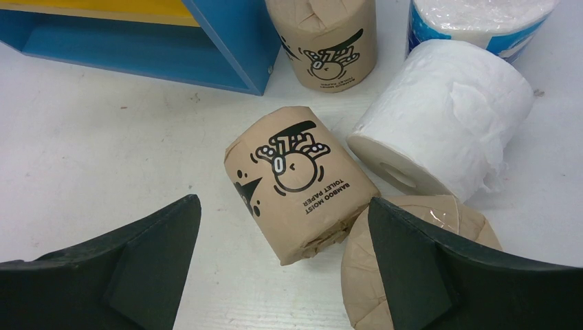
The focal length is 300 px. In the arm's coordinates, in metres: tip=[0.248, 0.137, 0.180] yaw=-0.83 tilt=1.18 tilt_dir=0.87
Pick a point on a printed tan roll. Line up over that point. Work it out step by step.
Printed tan roll: at (306, 189)
Spot straight below the gripper: (316, 218)
Error right in the image ≈ -0.007 m
Error up in the image ≈ 0.022 m
Image right, in the arm's axes = (cos(yaw), sin(yaw)) = (cos(-0.83), sin(-0.83)) = (0.675, -0.738)
Image up, in the arm's axes = (-sin(yaw), cos(yaw)) = (0.738, 0.675)
Move = error right × image right + error up × image up = -0.007 × (0.675, -0.738) + 0.022 × (0.738, 0.675) = (0.012, 0.020) m
New position = tip + move = (0.248, 0.137) + (0.012, 0.020) = (0.260, 0.157) m
Distance to move = √(0.012² + 0.020²) = 0.023 m
Lined up to begin with (within 0.02 m)? 0.023 ≥ 0.02, so no
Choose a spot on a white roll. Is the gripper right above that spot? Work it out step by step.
White roll: at (432, 134)
Spot straight below the gripper: (316, 218)
Error right in the image ≈ 0.087 m
Error up in the image ≈ 0.055 m
Image right, in the arm's axes = (cos(yaw), sin(yaw)) = (cos(-0.83), sin(-0.83)) = (0.675, -0.738)
Image up, in the arm's axes = (-sin(yaw), cos(yaw)) = (0.738, 0.675)
Move = error right × image right + error up × image up = 0.087 × (0.675, -0.738) + 0.055 × (0.738, 0.675) = (0.099, -0.027) m
New position = tip + move = (0.248, 0.137) + (0.099, -0.027) = (0.347, 0.110) m
Distance to move = √(0.099² + (-0.027)²) = 0.103 m
Lined up (within 0.02 m)? 0.103 ≥ 0.02, so no
